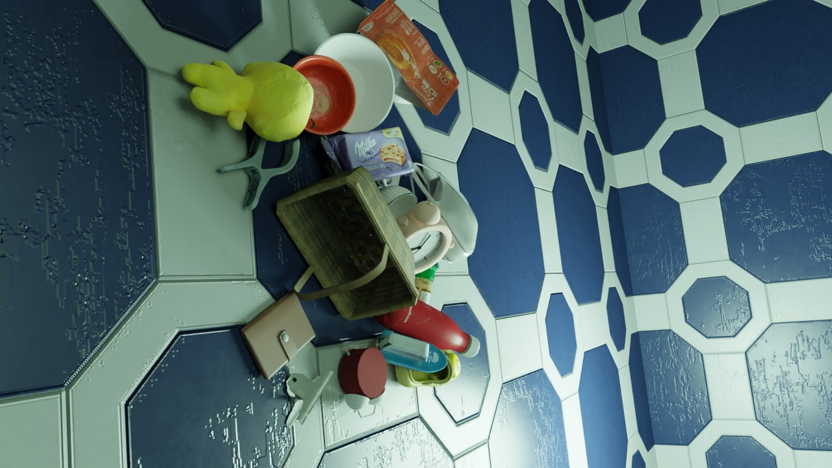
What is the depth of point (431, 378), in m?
1.136
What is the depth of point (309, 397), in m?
0.883
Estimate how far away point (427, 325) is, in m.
1.105
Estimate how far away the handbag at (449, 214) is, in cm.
129.3
